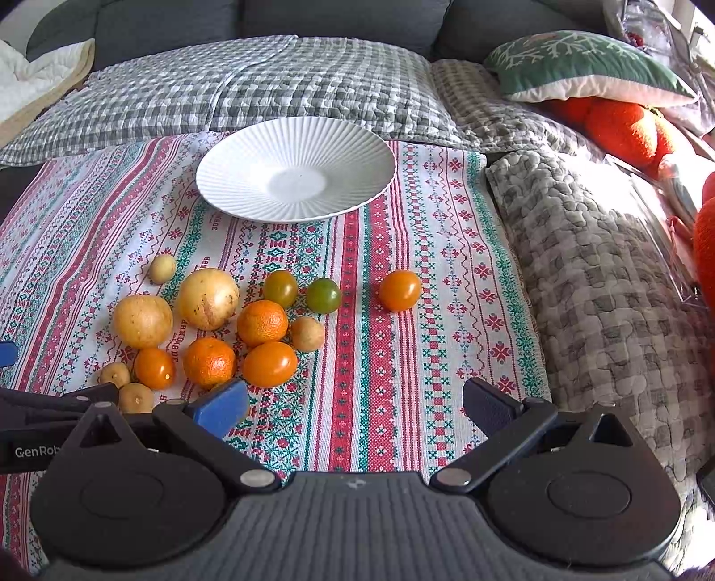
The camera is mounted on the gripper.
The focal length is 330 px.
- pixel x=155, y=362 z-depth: 207 mm
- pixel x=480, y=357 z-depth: 249 mm
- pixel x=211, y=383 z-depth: 204 mm
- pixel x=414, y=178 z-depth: 373 mm
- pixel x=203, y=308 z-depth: 226 mm
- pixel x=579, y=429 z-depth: 65 mm
